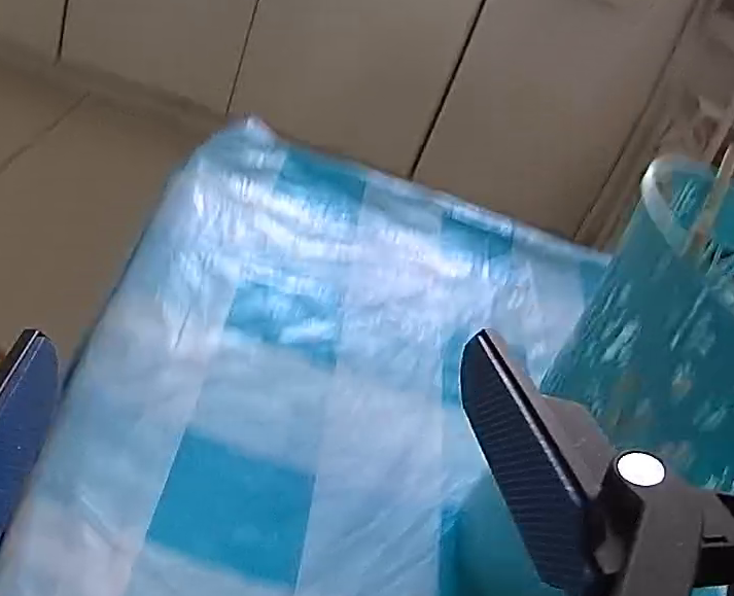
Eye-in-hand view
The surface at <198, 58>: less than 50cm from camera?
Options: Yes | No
No

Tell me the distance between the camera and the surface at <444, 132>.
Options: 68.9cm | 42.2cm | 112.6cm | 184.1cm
112.6cm

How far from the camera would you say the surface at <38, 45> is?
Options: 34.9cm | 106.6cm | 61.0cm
106.6cm

